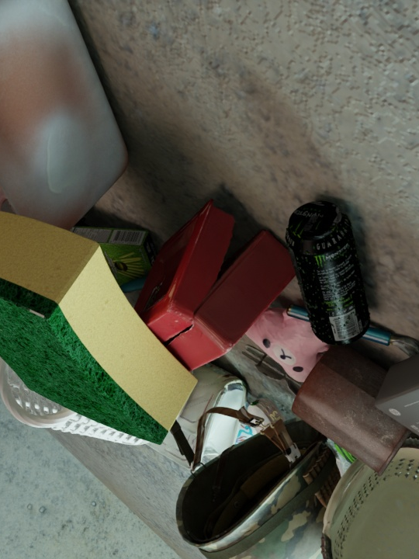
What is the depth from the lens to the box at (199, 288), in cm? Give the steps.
Edge pixels: (269, 230), (165, 345)
Real span parallel to the image plane ≈ 15.3 cm
Span in pixels = √((269 - 165)² + (345 - 230)²) = 155 px
Focal length ≈ 710 px
Depth = focal length × real span / span in pixels = 710 × 15.3 / 155 = 70.1 cm
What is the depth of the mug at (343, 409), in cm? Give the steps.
Edge pixels: (310, 371), (406, 439)
Real span parallel to the image plane ≈ 11.6 cm
Span in pixels = √((406 - 310)² + (439 - 371)²) = 118 px
Depth = focal length × real span / span in pixels = 710 × 11.6 / 118 = 69.8 cm
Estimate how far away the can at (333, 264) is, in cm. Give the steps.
Edge pixels: (311, 201), (346, 344)
Real span parallel to the image plane ≈ 12.4 cm
Span in pixels = √((346 - 311)² + (344 - 201)²) = 147 px
Depth = focal length × real span / span in pixels = 710 × 12.4 / 147 = 59.9 cm
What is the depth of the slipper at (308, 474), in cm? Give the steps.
Edge pixels: (265, 399), (265, 543)
Real span parallel to the image plane ≈ 19.5 cm
Span in pixels = 543 - 399 = 144 px
Depth = focal length × real span / span in pixels = 710 × 19.5 / 144 = 96.1 cm
